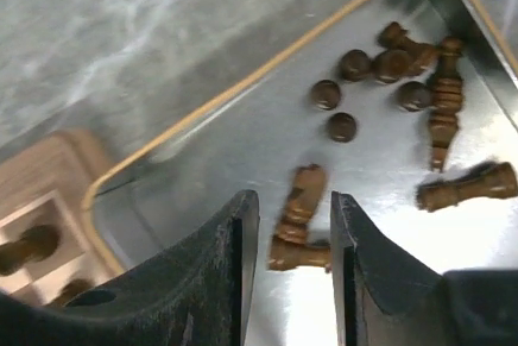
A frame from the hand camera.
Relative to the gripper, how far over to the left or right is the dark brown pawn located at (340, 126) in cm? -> 1.9 centimeters to the right
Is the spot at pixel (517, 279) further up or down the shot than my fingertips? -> down
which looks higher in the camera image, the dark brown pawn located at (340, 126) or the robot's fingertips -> the dark brown pawn located at (340, 126)
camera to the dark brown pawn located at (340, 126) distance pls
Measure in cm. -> 25.5 centimeters
